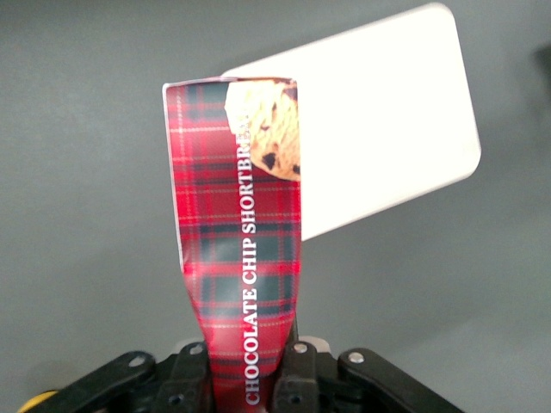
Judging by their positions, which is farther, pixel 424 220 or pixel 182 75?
pixel 424 220

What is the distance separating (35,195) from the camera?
44.0 cm

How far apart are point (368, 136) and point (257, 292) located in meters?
0.430

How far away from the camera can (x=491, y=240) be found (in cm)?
53.5

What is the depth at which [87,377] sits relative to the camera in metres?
0.102

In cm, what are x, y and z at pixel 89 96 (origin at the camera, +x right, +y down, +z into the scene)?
(-24.5, -14.8, 43.0)

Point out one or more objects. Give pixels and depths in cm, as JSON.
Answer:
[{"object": "tray", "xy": [378, 129], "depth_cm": 48.5}, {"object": "red cookie box", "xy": [245, 259], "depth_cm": 10.1}]

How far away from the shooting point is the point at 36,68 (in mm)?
415

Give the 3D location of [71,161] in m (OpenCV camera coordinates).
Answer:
(-0.274, -0.066, 0.440)

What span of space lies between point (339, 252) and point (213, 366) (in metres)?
0.439

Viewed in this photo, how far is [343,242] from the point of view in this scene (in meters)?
0.528

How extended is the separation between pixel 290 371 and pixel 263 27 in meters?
0.465

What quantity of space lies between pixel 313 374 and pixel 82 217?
455 millimetres

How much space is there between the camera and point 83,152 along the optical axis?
1.447 ft

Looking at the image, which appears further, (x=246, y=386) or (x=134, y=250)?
(x=134, y=250)

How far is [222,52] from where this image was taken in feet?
1.477

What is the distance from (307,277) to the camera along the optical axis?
52.6 cm
